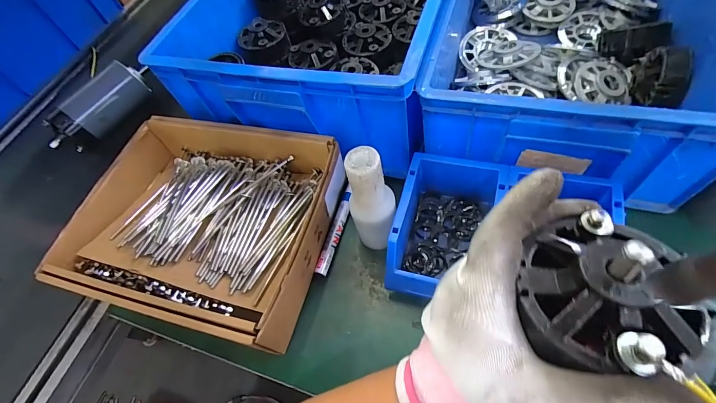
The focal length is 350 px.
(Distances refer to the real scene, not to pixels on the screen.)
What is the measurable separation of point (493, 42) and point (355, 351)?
0.467 metres

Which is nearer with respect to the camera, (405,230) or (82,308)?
(405,230)

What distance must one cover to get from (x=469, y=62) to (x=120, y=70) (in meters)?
0.650

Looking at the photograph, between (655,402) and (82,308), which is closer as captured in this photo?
(655,402)

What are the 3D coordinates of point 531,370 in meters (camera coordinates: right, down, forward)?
(0.073, 0.072, 0.148)

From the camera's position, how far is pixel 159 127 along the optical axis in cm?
52.7

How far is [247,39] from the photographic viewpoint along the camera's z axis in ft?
1.841

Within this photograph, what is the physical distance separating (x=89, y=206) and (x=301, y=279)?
0.988 feet

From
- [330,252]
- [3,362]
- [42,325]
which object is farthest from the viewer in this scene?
[42,325]

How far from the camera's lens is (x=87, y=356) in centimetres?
45.0

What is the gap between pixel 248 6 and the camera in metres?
0.601

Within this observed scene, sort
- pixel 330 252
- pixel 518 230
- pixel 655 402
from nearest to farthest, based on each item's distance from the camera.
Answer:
pixel 655 402 < pixel 518 230 < pixel 330 252

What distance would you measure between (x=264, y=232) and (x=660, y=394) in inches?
14.62

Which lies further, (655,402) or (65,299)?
(65,299)

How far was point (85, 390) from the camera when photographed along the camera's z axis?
0.460 m

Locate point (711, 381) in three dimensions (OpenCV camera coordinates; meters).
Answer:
(0.309, 0.158, 0.307)

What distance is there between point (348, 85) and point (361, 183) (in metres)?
0.109

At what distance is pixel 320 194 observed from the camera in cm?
39.5

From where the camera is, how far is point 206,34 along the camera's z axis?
533mm

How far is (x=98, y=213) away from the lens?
1.523ft

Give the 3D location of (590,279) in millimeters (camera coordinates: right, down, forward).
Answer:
(97, 33, 146)

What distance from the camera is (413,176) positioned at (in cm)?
39.9

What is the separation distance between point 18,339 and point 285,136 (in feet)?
1.709
